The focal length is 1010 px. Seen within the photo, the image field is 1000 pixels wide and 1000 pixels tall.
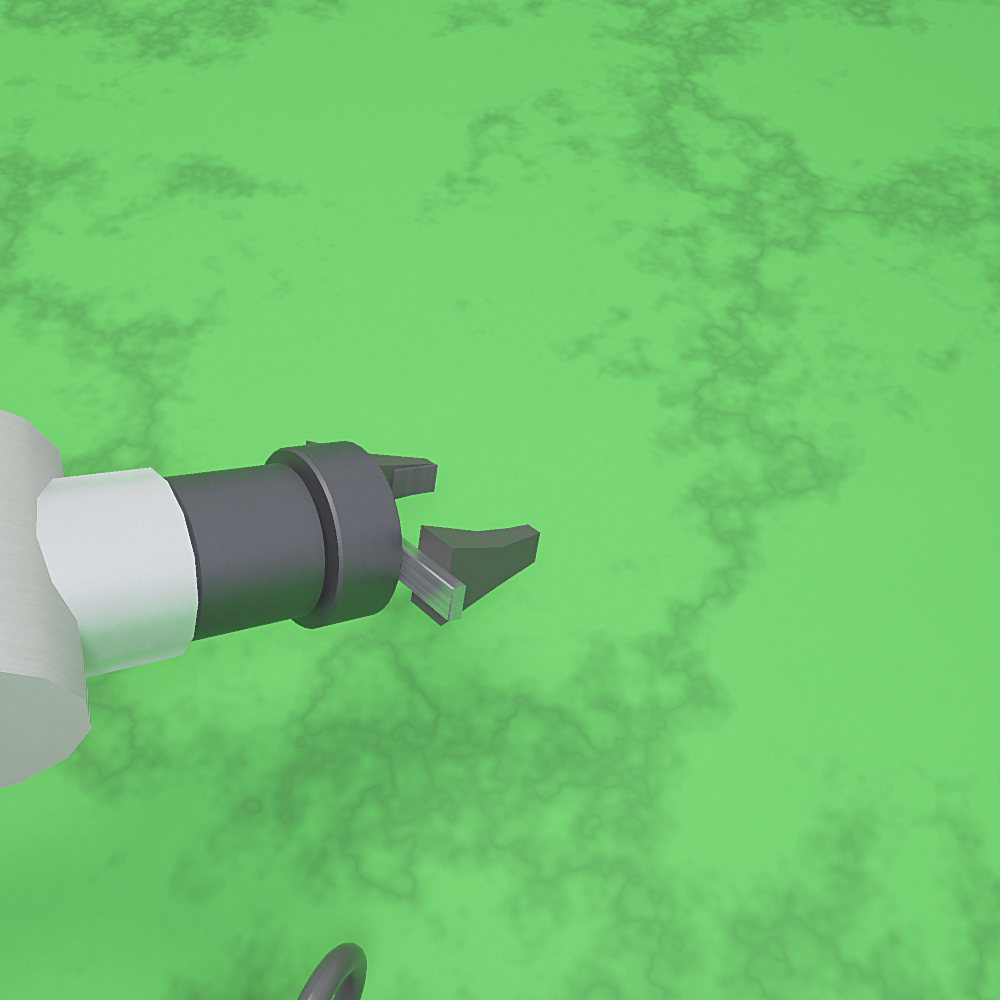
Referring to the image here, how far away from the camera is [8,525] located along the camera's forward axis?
0.927 ft

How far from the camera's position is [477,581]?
366mm

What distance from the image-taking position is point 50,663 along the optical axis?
269mm

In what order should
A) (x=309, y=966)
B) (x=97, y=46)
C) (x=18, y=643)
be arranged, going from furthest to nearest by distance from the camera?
1. (x=97, y=46)
2. (x=309, y=966)
3. (x=18, y=643)

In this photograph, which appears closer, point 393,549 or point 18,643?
point 18,643

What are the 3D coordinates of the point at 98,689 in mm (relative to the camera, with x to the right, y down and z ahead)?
(-191, 90, 480)

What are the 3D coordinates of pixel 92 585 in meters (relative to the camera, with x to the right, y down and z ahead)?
(-0.119, 0.025, 0.295)

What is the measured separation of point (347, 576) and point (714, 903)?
22.2 centimetres

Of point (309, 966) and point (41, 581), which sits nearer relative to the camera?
point (41, 581)

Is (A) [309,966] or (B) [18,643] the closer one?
(B) [18,643]

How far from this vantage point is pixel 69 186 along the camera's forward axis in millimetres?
677

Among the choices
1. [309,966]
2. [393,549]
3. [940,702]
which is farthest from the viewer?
[940,702]

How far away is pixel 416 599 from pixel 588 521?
18.7cm

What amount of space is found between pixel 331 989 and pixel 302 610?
124mm

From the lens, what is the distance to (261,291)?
2.057ft

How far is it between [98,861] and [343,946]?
0.496 feet

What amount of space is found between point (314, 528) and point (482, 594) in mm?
68

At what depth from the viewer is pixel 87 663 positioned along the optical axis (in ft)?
1.00

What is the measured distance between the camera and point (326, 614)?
1.174ft

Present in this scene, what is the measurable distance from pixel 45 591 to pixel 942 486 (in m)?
0.46

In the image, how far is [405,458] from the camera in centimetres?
44.1

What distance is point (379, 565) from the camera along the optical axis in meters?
0.36

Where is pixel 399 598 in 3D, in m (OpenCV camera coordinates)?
(-0.051, 0.050, 0.510)
